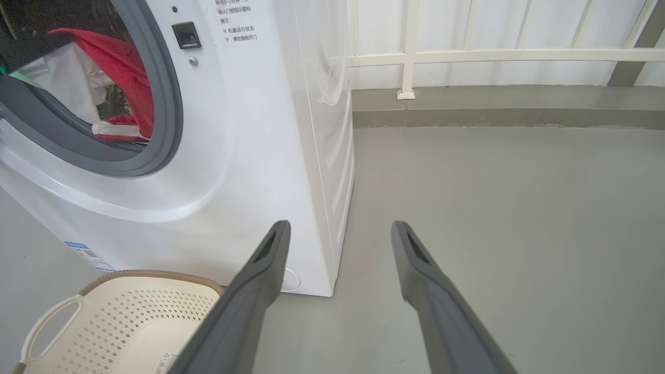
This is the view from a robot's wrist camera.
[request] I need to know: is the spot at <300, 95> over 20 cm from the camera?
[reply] yes
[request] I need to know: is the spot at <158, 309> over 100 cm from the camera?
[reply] no
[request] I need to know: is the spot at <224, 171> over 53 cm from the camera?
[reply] no
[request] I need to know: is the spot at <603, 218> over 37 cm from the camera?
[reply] yes
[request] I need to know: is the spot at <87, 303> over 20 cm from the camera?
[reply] yes
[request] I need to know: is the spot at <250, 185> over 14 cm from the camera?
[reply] yes
